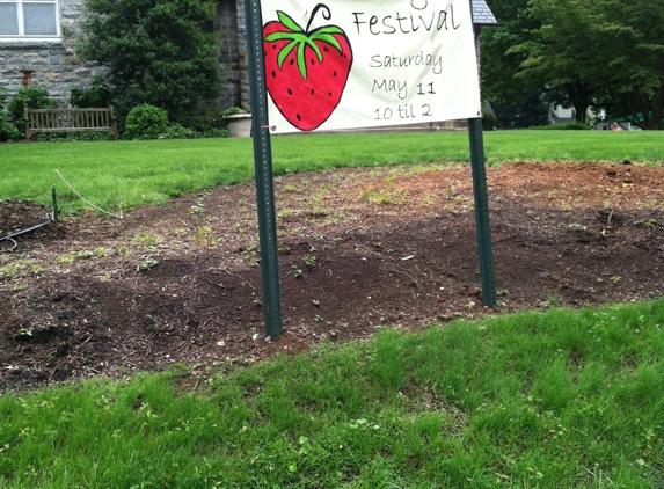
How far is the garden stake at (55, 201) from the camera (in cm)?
526.0
